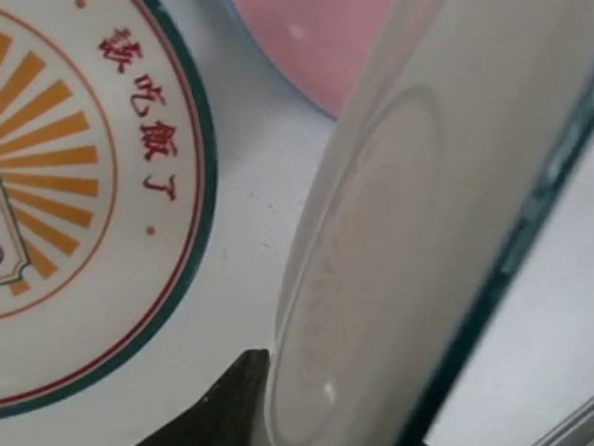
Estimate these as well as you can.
The surface at (173, 133) has a depth from the camera of 10.8 in.
The camera sees the surface at (137, 282) at a depth of 11.4 in.
Looking through the camera, the surface at (137, 315) is about 11.2 in away.
The distance between the lens and the surface at (247, 206) is 11.9 in.
The depth of the surface at (163, 384) is 12.2 in.
Going straight from the surface at (173, 133) to the surface at (247, 206) covers 1.9 in.
